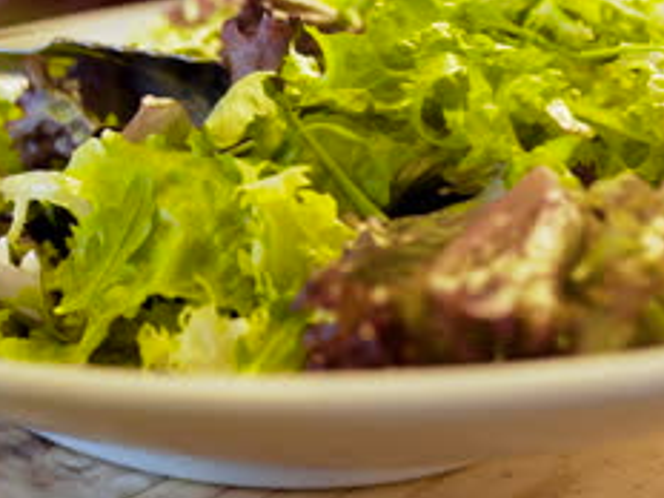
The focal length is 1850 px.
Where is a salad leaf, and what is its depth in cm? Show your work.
Location: (181, 247)
Edges: (18, 216), (330, 259)
Size in the image = sqrt((330 - 18)^2 + (259 - 216)^2) = 315 px
Actual size ≈ 8.0 cm
Depth = focal length * actual size / size in the image = 1850 * 8.0 / 315 = 47.0 cm
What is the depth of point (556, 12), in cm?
56.6
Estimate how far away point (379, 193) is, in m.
0.491
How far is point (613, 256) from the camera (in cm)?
40.0
